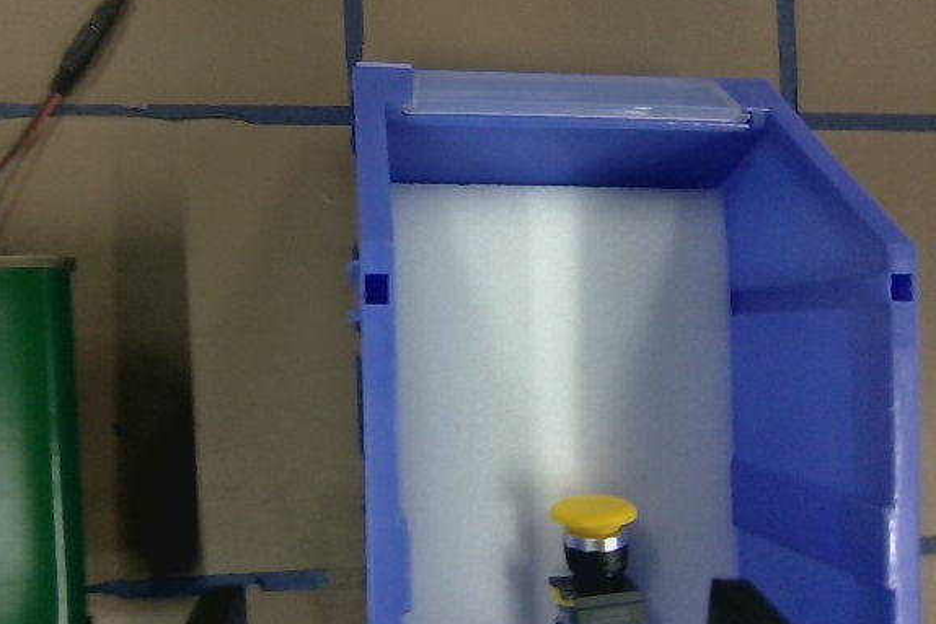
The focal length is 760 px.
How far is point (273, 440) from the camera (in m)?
0.39
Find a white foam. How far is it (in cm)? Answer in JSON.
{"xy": [565, 310], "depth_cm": 37.1}
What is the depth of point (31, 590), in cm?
30.6
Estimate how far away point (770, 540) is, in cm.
34.7
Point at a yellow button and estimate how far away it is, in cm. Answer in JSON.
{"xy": [586, 515], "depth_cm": 34.3}
